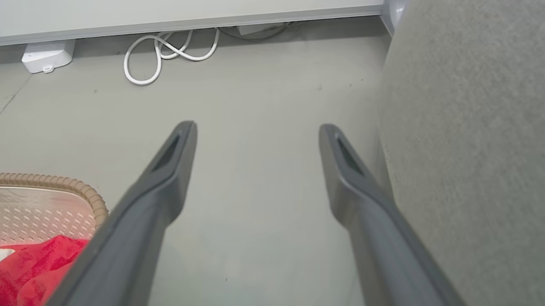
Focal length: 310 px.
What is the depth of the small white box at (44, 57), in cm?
61.4
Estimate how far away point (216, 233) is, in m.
0.385
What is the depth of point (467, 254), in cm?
15.0
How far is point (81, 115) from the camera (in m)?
0.550
